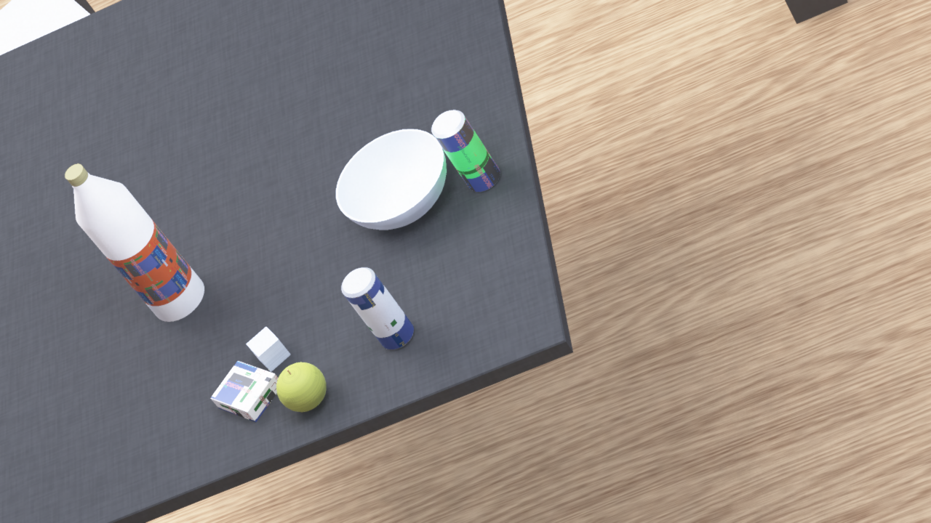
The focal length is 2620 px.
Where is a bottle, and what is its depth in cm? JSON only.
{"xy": [134, 245], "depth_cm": 387.7}
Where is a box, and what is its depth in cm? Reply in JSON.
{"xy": [246, 391], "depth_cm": 379.0}
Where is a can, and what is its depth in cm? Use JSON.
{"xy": [465, 151], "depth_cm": 381.2}
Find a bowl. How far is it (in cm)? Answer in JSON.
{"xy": [393, 180], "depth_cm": 396.9}
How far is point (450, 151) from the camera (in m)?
3.812
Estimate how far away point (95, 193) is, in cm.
382.3
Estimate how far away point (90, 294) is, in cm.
412.1
